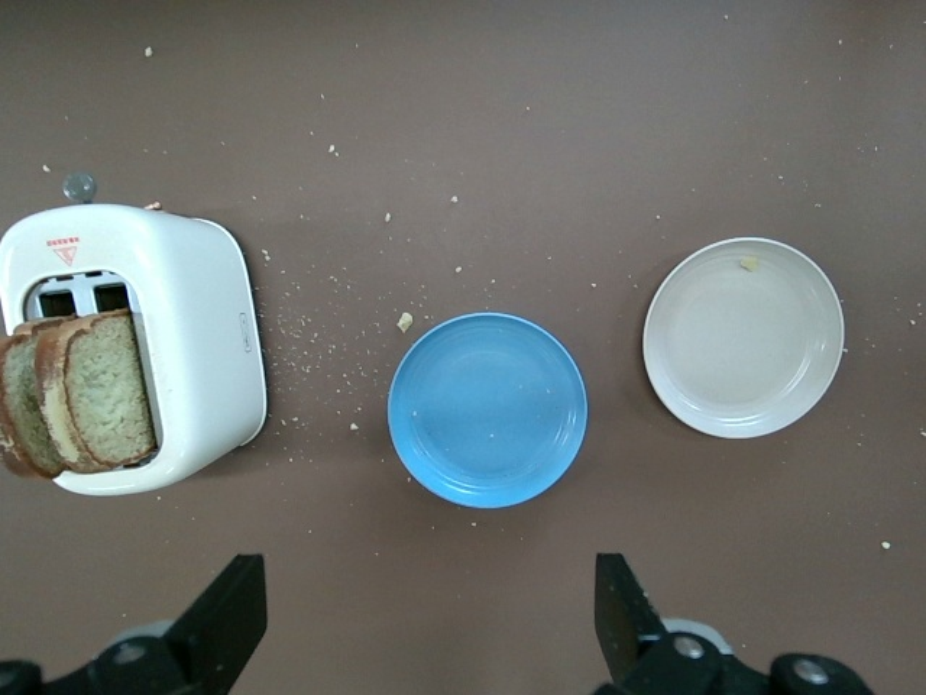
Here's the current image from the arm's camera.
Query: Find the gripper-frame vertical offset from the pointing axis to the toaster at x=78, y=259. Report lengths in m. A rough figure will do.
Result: 0.11 m up
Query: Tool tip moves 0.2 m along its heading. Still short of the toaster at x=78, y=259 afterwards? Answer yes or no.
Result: yes
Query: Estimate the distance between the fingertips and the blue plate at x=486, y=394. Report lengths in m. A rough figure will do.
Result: 0.41 m
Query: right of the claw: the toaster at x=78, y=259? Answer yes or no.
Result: no
